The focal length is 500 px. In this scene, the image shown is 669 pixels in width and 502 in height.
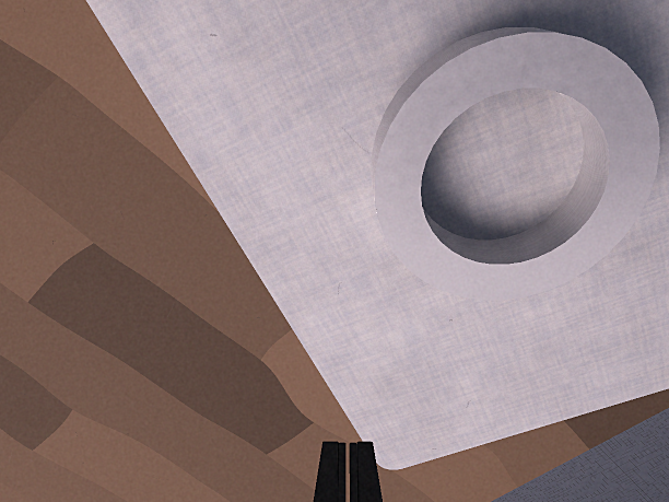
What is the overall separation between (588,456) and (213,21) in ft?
6.121

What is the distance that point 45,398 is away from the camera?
0.972 ft

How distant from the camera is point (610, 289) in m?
0.256

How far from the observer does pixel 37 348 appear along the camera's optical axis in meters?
0.278

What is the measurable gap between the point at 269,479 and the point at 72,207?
213 mm

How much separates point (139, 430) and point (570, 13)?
0.317m

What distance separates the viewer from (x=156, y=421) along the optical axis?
1.001 feet

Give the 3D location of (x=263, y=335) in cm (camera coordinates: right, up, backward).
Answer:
(-3.9, -4.6, -27.3)

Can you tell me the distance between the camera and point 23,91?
0.696ft

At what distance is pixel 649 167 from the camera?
200 millimetres

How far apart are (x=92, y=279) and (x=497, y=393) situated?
0.234 m

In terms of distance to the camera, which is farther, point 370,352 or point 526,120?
point 370,352

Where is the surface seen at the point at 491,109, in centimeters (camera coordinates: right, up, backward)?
(6.7, 6.0, -21.3)

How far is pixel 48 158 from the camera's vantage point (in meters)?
0.226

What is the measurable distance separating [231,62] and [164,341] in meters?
0.155

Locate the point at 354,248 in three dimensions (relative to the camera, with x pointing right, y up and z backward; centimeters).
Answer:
(1.0, 0.1, -24.6)

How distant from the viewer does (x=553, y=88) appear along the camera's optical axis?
18.6 centimetres

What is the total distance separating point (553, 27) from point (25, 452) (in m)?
0.379

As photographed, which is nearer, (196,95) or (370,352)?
(196,95)

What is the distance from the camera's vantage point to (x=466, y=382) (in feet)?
0.940
